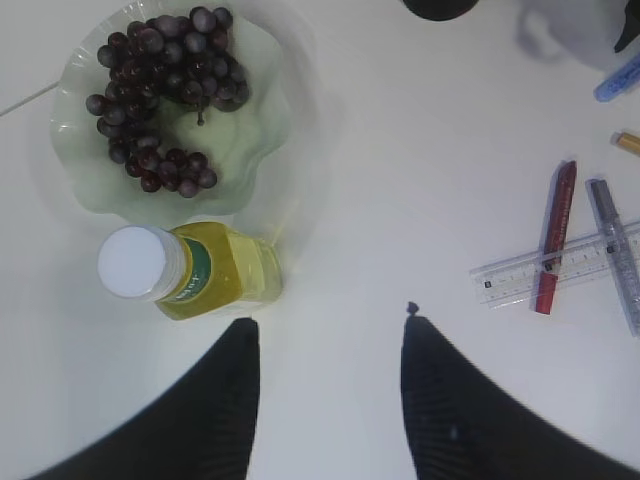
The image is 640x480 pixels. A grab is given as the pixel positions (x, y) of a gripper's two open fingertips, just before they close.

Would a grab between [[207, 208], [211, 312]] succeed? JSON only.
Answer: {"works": false, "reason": "slips"}

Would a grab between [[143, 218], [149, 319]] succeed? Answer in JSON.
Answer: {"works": true}

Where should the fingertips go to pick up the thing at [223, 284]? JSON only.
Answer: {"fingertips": [[154, 320], [173, 213]]}

